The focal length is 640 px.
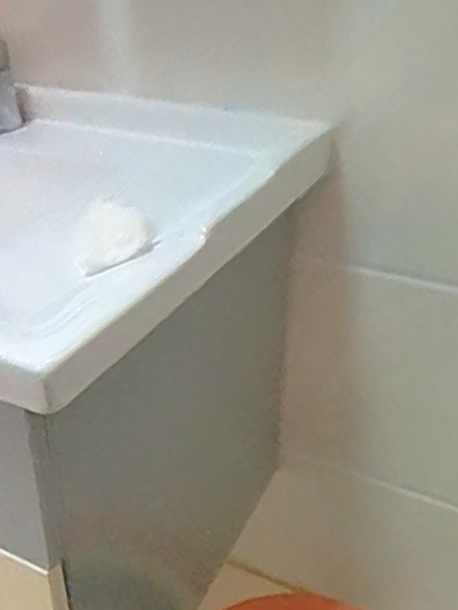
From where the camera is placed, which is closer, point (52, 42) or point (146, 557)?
point (146, 557)

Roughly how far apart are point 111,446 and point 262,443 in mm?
210

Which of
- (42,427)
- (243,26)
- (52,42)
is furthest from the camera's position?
(52,42)

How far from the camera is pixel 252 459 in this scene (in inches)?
34.79

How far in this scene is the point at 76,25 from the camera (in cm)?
119.6

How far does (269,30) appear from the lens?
77.9 cm

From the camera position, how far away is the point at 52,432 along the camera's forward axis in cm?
74.4

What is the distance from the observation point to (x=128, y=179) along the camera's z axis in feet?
2.892

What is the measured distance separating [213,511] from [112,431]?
20.3cm

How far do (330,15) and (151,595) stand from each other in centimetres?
76.6

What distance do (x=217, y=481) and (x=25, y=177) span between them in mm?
477

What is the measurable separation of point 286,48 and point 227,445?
1.676 ft

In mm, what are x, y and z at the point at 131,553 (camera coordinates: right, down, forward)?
(-128, 327, 858)

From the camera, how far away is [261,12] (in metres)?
0.766

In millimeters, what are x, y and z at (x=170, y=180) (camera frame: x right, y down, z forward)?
(-78, -164, 839)

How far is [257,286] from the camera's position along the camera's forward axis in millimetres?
772

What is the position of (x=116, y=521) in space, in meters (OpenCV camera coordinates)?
(-0.145, 0.278, 0.834)

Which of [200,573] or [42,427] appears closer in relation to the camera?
[42,427]

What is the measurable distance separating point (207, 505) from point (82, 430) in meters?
0.223

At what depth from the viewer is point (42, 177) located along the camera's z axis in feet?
2.743

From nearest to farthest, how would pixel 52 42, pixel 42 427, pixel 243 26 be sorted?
pixel 42 427 < pixel 243 26 < pixel 52 42

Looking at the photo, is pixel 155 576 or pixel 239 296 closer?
pixel 239 296

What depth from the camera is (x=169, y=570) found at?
883mm
